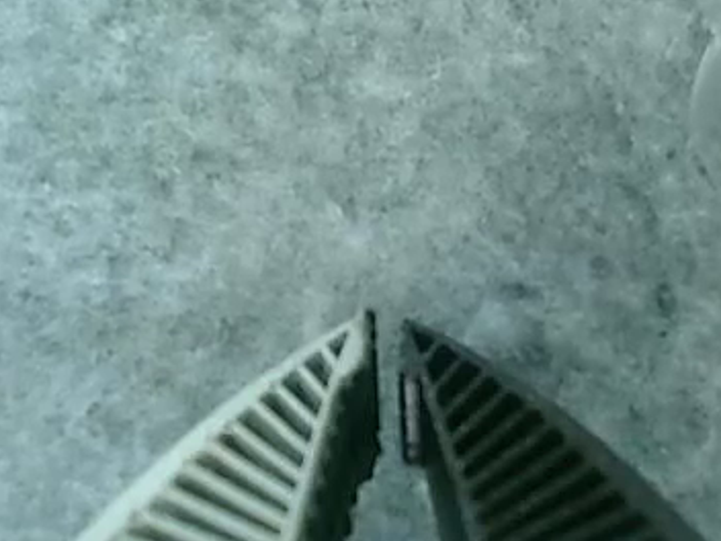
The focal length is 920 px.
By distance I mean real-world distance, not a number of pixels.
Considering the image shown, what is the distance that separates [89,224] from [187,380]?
1.06 inches

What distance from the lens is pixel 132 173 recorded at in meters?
0.142

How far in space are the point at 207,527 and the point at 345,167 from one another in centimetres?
6.6

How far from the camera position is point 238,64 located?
14.6 cm

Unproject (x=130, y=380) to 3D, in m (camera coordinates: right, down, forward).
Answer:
(-0.033, 0.016, 0.139)

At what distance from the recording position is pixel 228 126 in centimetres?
14.5

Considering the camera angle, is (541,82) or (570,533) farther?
(541,82)

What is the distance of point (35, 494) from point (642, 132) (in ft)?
0.355

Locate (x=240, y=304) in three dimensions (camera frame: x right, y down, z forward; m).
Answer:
(-0.018, 0.005, 0.141)

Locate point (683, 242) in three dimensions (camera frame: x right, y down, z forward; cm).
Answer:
(5.4, -0.5, 15.1)

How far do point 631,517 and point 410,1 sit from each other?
94 millimetres

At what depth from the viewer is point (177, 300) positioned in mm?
141

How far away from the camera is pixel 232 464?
103mm

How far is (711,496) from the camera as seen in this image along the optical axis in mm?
145

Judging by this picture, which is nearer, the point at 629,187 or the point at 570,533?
the point at 570,533

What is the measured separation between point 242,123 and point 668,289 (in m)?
0.074

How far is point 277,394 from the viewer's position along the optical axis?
0.373ft

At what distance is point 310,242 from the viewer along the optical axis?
144mm

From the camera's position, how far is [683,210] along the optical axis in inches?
5.96

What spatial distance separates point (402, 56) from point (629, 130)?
0.132ft

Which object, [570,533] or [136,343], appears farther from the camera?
[136,343]
